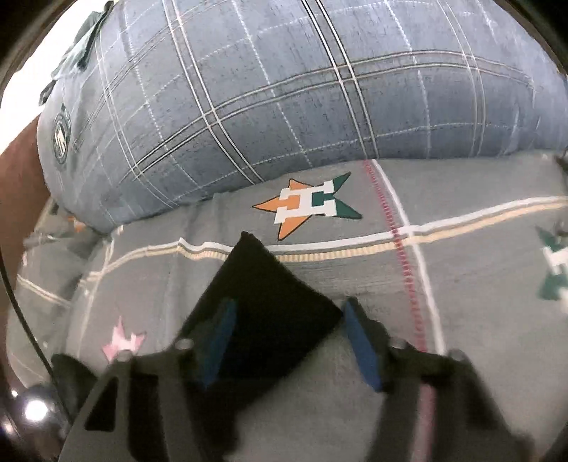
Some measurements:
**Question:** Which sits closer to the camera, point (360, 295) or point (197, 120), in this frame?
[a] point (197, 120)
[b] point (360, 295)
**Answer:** b

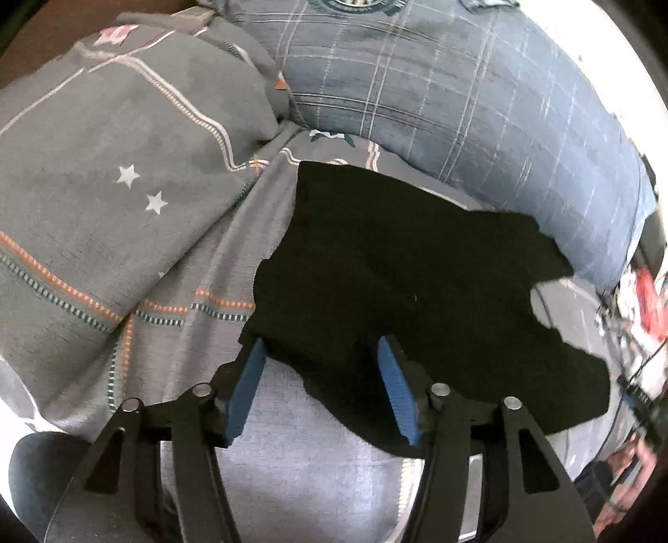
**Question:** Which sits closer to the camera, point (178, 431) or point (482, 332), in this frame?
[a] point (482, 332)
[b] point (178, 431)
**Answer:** b

